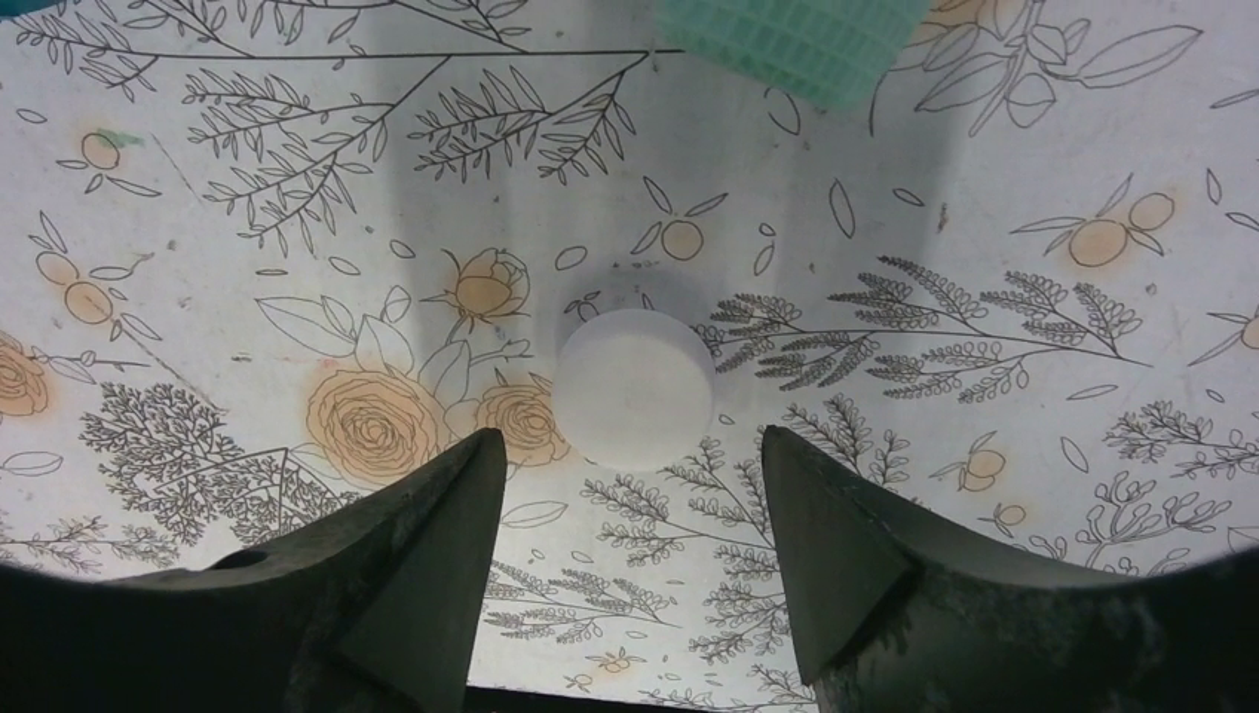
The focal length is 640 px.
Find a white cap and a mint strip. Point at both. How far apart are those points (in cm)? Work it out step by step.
White cap: at (634, 391), depth: about 14.9 cm
Mint strip: at (787, 37), depth: about 8.7 cm
Difference in the image plane: about 5.5 cm
Depth difference = 14.9 - 8.7 = 6.2 cm
Total distance = sqrt(difference in the image plane^2 + depth difference^2) = sqrt(5.5^2 + 6.2^2) = 8.3 cm
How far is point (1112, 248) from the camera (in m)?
0.138
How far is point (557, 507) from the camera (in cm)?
18.3
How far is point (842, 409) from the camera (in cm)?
16.1
